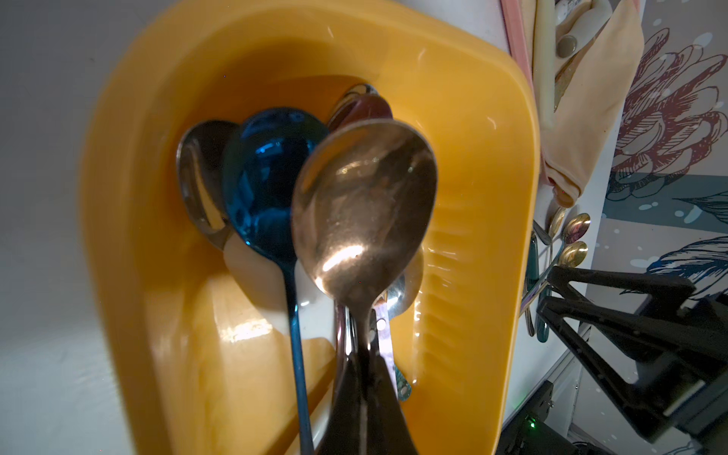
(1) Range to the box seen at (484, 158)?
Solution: 0.138 meters.
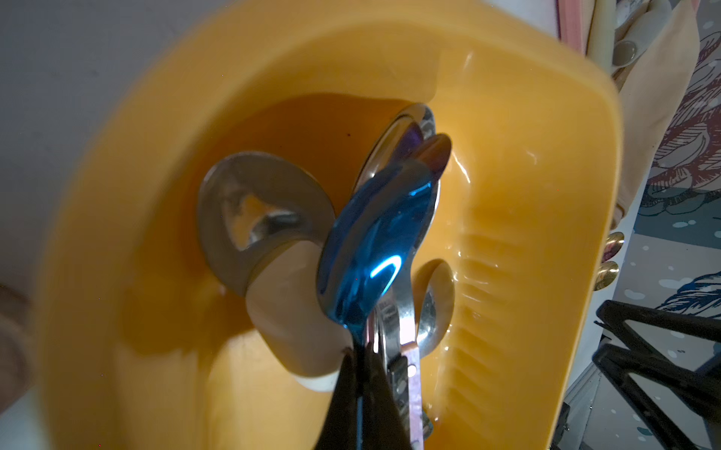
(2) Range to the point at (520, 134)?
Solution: 0.108 meters.
